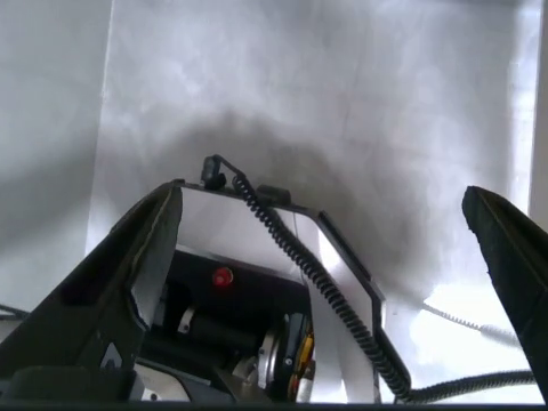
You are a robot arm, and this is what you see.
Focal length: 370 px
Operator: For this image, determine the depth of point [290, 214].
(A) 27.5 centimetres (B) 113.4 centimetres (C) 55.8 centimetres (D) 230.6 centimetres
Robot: C
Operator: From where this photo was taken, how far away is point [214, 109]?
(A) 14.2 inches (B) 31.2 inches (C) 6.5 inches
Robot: B
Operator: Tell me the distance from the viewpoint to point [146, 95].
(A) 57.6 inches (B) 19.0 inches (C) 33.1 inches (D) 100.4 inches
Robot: C
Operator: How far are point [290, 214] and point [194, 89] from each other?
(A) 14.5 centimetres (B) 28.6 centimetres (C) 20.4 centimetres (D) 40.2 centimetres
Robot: D
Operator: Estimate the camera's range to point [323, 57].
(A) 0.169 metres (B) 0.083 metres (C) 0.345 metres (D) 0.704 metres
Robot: D
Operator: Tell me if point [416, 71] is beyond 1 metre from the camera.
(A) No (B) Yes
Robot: A
